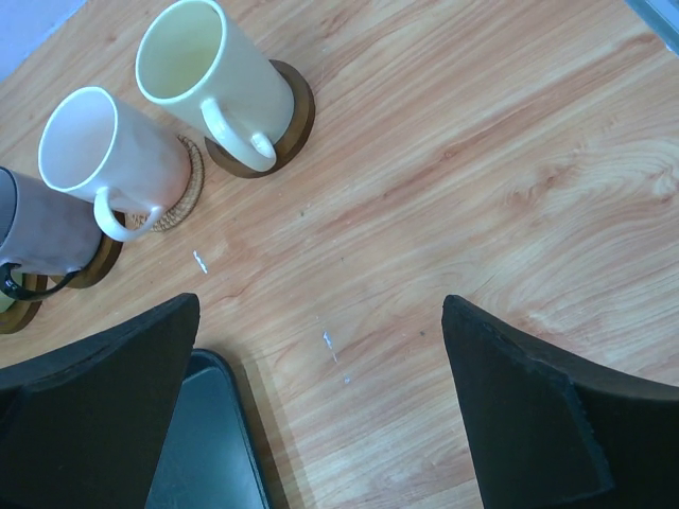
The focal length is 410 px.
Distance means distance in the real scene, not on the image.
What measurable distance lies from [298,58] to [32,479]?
371 millimetres

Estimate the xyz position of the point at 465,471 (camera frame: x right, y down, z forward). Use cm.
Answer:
(8.1, 13.9, 25.9)

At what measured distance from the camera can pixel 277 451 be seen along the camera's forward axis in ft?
1.016

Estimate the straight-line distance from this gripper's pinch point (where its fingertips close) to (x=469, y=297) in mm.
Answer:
161

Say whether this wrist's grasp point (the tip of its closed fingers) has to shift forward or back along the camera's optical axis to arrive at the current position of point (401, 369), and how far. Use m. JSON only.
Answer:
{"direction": "forward", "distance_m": 0.137}

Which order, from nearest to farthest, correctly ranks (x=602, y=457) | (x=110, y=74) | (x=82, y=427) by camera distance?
(x=602, y=457)
(x=82, y=427)
(x=110, y=74)

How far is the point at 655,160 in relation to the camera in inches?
9.89

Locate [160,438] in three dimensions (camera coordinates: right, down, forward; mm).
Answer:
(-52, 55, 120)

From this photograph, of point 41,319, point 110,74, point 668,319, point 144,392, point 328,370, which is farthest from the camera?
point 110,74

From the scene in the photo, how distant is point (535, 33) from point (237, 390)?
13.48 inches

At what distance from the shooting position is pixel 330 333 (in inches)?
12.25

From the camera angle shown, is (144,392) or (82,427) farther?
(144,392)

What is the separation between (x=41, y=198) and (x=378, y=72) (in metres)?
0.309

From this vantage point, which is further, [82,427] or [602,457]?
[82,427]

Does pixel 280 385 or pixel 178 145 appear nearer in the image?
pixel 280 385

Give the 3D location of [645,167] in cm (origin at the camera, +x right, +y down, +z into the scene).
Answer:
(19.1, -5.2, 25.2)

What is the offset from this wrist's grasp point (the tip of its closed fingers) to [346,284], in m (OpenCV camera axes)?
(0.014, 0.005, 0.165)

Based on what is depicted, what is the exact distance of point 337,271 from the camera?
1.045 feet

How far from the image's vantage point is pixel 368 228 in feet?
1.036

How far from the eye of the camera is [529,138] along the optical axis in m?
0.282

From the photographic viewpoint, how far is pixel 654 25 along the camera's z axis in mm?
267

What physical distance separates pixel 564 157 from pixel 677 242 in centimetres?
8.1

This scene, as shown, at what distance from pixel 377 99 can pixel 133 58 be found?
0.309 metres

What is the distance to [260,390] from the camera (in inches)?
12.78

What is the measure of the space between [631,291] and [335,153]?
0.743ft

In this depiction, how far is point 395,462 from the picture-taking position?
27.6cm

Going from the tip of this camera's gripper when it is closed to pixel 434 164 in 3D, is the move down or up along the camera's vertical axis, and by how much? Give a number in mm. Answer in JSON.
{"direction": "up", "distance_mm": 84}
